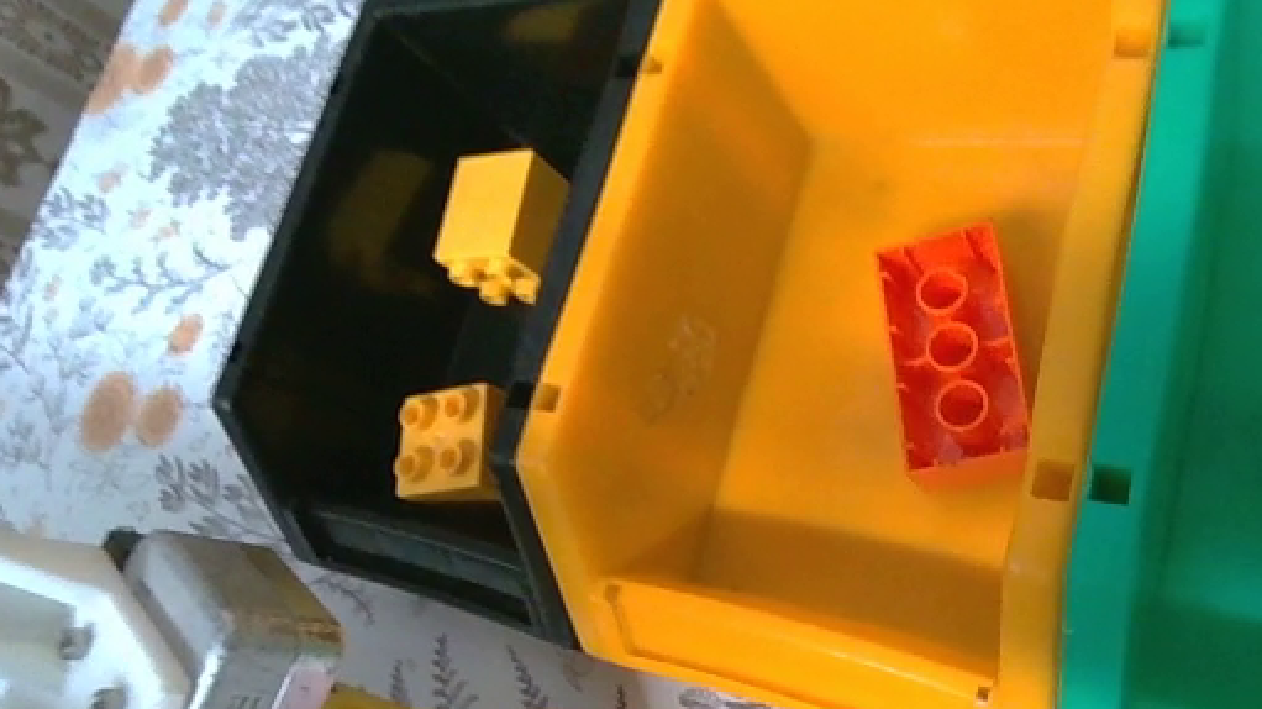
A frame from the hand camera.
Input: Which direction, right or left, would a robot push the red lego seen at column 956, row 347 to get it to the black bin seen at column 359, row 300?
Output: left
Input: Which direction on screen, down or up, brings the yellow-orange bin seen at column 766, row 154 to the red lego seen at column 956, row 347?
Output: down
Input: Toward the black bin seen at column 359, row 300, does the yellow-orange bin seen at column 766, row 154 need to move up or down in the image?
Output: down
Input: If the black bin seen at column 359, row 300 stays put, which way does the yellow-orange bin seen at column 766, row 154 go to reach it, right or left?
Output: left
Input: Is the red lego seen at column 956, row 347 narrower than a width of 0.06 meters?
Output: yep
